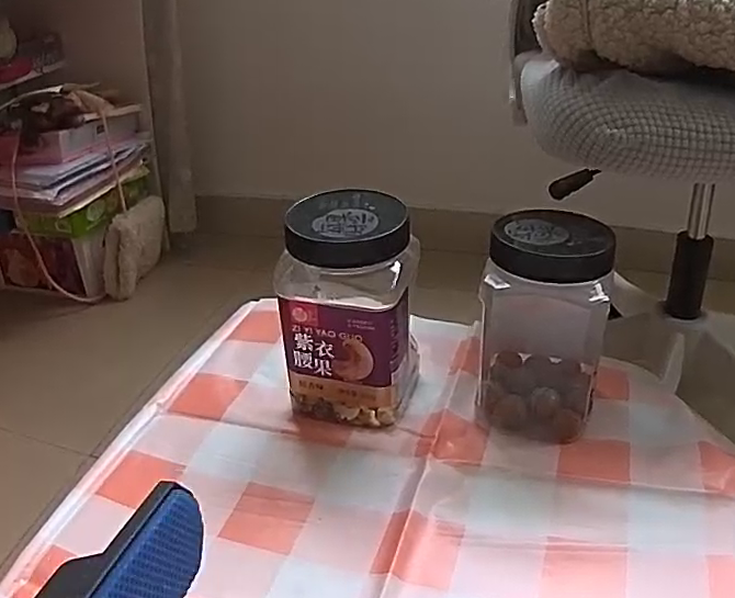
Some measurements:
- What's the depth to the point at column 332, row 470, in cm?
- The depth is 49.9 cm.
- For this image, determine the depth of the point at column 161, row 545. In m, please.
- Roughly 0.101 m from the viewpoint.
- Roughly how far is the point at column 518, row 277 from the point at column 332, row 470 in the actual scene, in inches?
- approx 7.8 in
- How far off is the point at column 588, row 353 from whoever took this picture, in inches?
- Around 19.0 in.
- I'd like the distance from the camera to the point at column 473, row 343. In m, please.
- It's roughly 0.634 m from the lens.
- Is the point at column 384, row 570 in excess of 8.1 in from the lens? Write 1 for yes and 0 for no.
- 1
